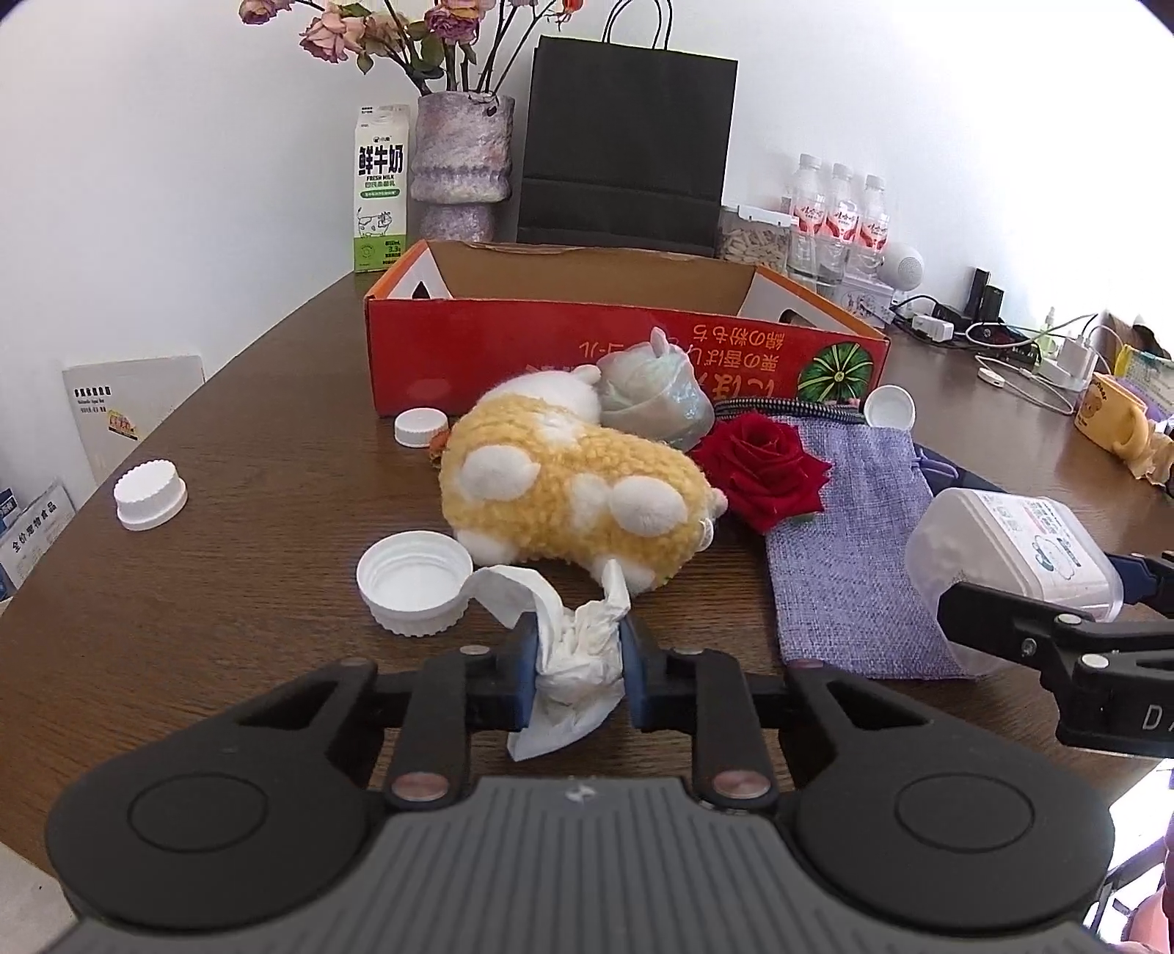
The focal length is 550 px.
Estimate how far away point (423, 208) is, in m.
0.613
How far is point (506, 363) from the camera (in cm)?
29.2
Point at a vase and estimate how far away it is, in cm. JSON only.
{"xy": [459, 162], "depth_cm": 56.0}
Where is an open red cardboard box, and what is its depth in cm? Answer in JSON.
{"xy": [514, 353], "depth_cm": 28.8}
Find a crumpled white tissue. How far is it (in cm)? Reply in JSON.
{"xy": [580, 635], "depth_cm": 14.3}
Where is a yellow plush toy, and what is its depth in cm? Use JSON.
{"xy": [573, 500], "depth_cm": 18.3}
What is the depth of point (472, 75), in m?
0.518
